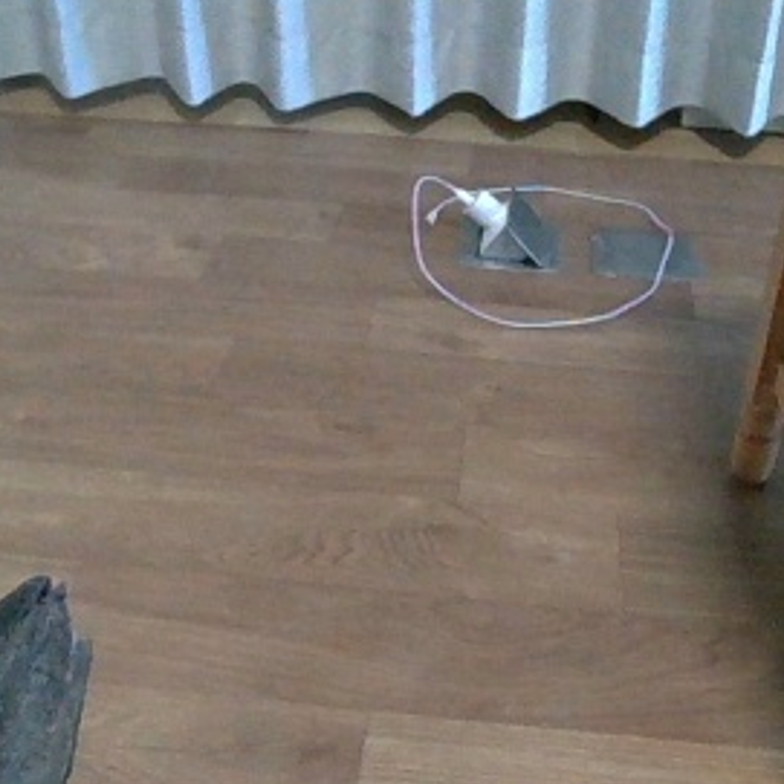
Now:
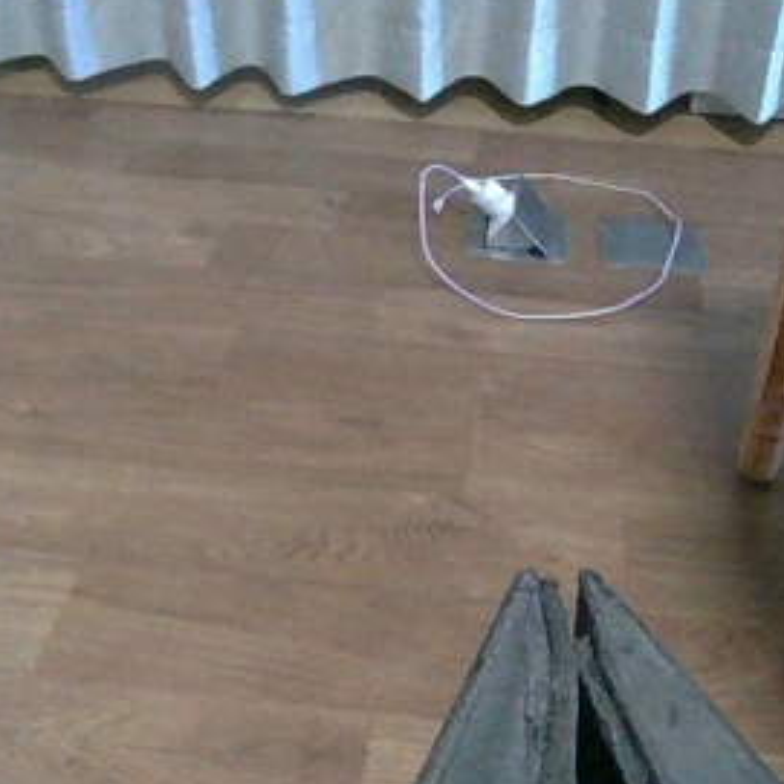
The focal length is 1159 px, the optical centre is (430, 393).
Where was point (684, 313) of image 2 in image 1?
[676, 320]
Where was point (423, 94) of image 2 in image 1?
[416, 109]
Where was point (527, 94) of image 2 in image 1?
[519, 108]
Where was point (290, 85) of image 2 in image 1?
[284, 101]
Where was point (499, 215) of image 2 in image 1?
[491, 226]
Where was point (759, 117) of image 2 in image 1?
[748, 130]
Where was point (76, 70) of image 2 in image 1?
[73, 88]
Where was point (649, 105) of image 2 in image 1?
[640, 119]
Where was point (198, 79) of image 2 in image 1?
[193, 96]
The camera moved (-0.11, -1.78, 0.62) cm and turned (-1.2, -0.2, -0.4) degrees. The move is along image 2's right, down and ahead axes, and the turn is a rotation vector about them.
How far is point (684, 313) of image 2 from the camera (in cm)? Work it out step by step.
Match in image 1: (676, 320)
Lens distortion: small
Without the rotation = (676, 320) rotated by (1.2, 0.2, 0.4) degrees = (681, 297)
Disparity in y = 297 - 313 = -16 px
Pixels from centre = 297 - 393 = -96 px
Depth = (focal length * move down - pixels from centre * move ahead) / disparity = (1159 * (-1.78) - (-96) * 0.62) / (-16) = (-2063.02 - (-59.52)) / (-16) = -2003.5 / (-16) = 125.2 cm
